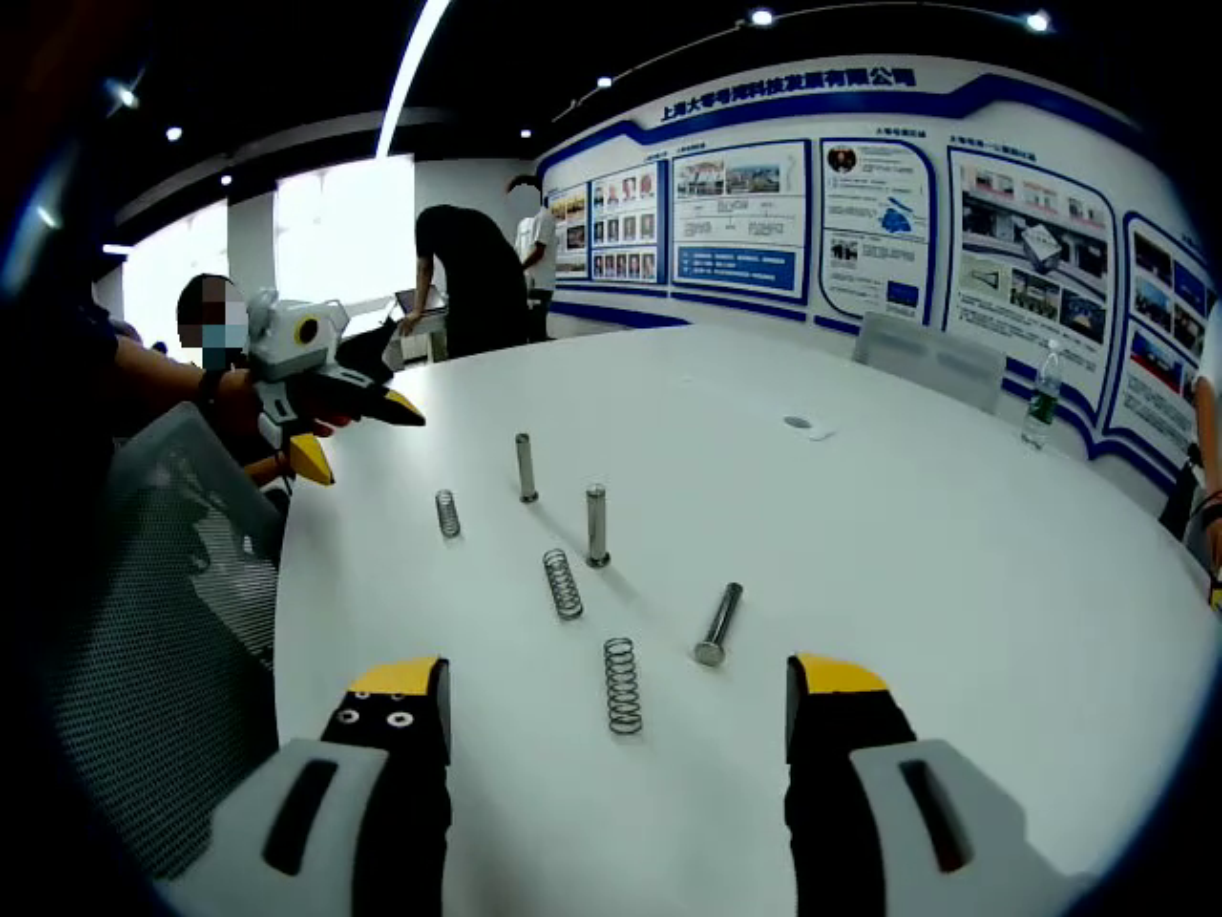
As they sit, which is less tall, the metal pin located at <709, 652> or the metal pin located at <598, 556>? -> metal pin located at <709, 652>
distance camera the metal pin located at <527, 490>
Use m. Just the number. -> 0.333
